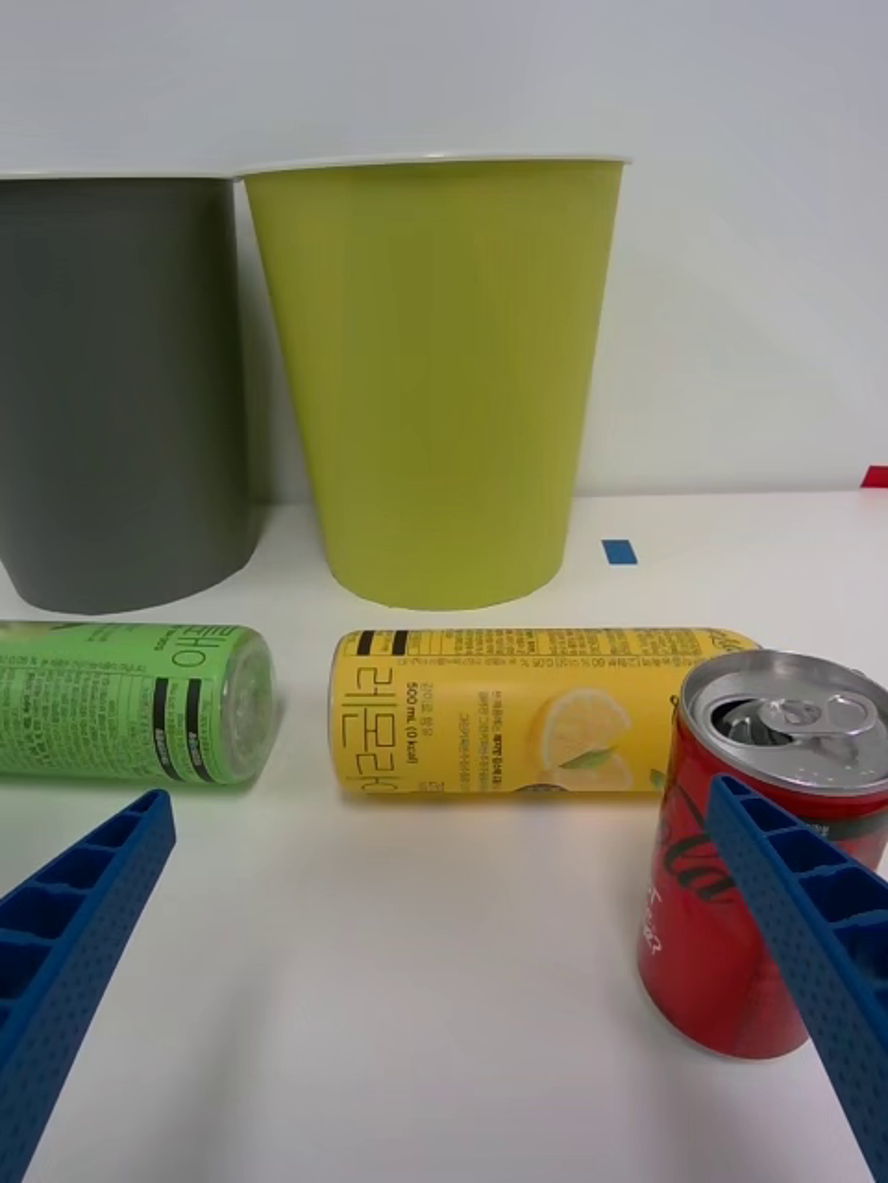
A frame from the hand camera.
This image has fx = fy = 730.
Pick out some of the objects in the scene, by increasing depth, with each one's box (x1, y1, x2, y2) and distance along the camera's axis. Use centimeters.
red soda can: [638, 651, 888, 1059]; 16.5 cm
yellow bottle: [329, 628, 757, 795]; 25.9 cm
green bottle: [0, 621, 274, 786]; 27.0 cm
yellow-green bin: [244, 157, 623, 610]; 33.3 cm
dark gray bin: [0, 177, 253, 614]; 39.4 cm

